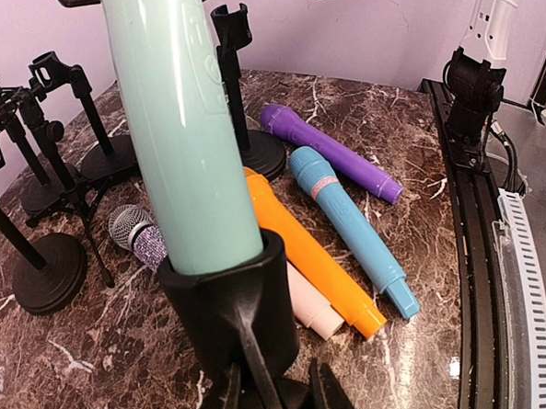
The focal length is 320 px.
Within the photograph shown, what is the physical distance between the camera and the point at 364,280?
0.308 m

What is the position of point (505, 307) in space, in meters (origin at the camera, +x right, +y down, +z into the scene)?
(0.255, 0.111, 0.269)

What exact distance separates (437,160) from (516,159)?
0.163 m

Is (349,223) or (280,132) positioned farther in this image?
(280,132)

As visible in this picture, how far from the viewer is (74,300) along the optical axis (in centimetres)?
29.5

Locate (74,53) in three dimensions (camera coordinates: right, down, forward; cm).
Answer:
(-43.5, -33.4, 54.4)

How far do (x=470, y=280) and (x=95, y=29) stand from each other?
2.809 feet

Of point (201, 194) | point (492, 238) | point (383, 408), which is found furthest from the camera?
point (492, 238)

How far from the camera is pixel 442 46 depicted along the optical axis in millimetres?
556

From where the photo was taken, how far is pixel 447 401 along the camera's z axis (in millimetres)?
216

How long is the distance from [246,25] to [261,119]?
0.547 feet

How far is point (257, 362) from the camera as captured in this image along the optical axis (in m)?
0.081

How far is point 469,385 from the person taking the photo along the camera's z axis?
0.224 meters

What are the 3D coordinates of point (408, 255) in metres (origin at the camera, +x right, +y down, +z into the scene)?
(0.149, 0.056, 0.324)

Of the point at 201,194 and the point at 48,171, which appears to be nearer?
the point at 201,194

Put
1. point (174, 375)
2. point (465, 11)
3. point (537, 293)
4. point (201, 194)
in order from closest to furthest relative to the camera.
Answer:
point (201, 194) < point (174, 375) < point (537, 293) < point (465, 11)

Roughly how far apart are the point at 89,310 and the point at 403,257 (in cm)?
34.7

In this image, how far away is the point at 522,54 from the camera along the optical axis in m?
0.494

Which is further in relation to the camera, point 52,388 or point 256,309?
point 52,388

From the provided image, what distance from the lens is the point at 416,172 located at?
0.414 metres

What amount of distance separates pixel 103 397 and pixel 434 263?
1.204ft

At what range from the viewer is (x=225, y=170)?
85 millimetres

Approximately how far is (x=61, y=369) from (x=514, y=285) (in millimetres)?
502
